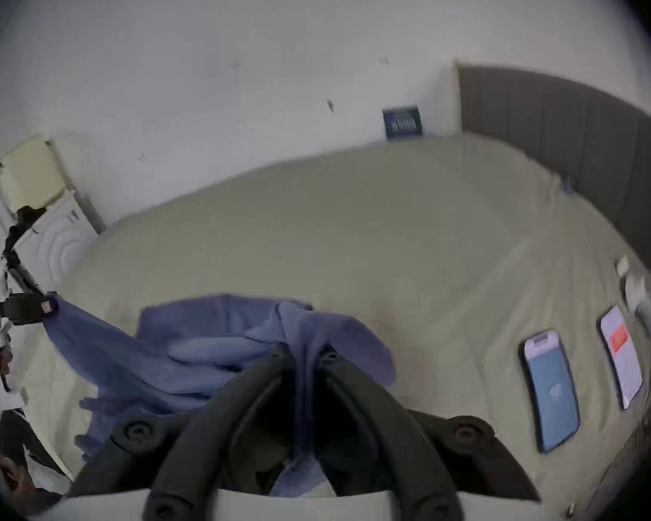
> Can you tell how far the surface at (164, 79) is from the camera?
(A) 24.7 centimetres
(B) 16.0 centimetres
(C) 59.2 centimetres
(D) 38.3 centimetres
(C)
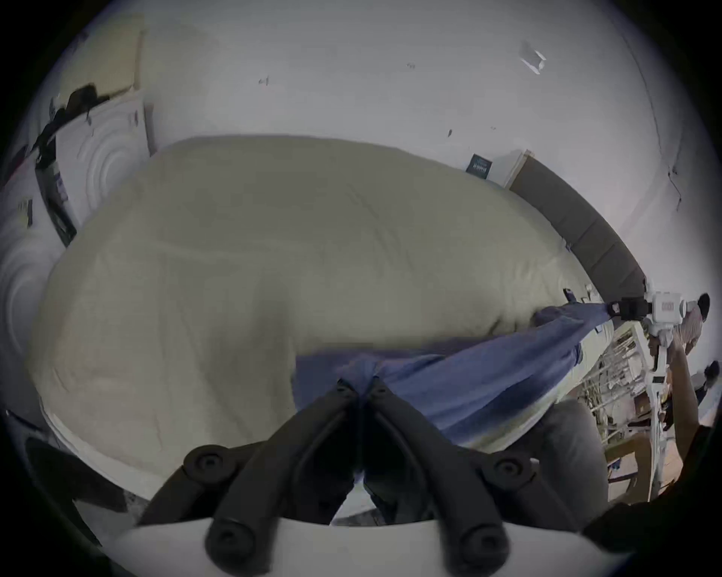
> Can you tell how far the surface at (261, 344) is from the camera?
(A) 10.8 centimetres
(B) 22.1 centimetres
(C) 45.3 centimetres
(B)
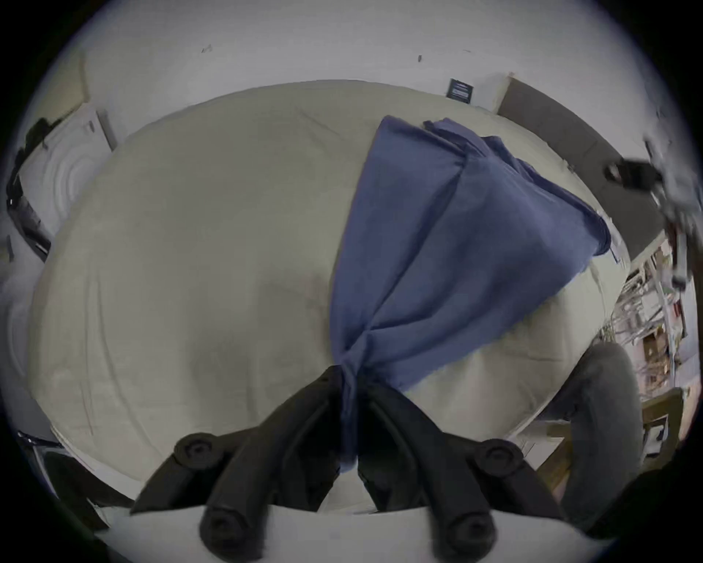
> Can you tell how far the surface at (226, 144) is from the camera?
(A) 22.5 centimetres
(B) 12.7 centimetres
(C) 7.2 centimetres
(A)
